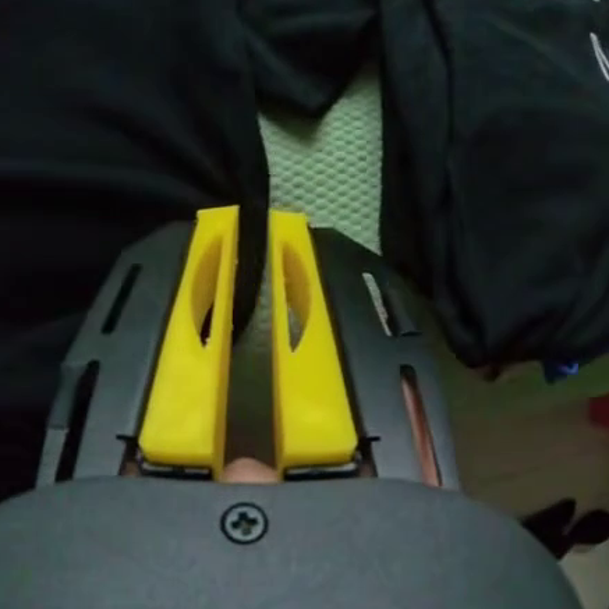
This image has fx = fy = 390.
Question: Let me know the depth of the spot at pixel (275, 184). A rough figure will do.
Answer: 20 cm

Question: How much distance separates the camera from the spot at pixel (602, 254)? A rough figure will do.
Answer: 16 cm

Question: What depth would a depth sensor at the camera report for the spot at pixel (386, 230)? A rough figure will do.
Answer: 20 cm

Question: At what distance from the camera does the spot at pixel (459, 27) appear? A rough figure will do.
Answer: 16 cm

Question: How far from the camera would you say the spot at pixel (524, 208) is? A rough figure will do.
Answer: 16 cm

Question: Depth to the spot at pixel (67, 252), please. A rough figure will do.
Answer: 18 cm

